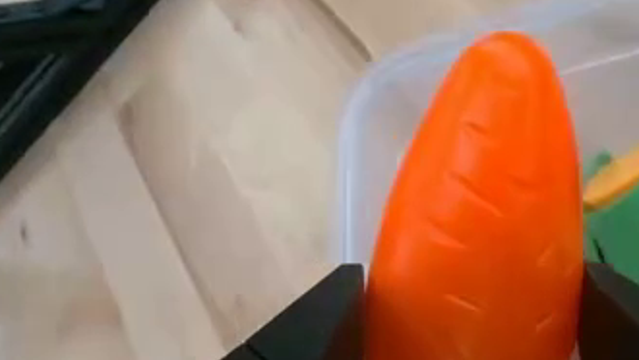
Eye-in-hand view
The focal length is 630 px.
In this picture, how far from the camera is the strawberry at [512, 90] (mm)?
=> not in the image
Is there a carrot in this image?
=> yes
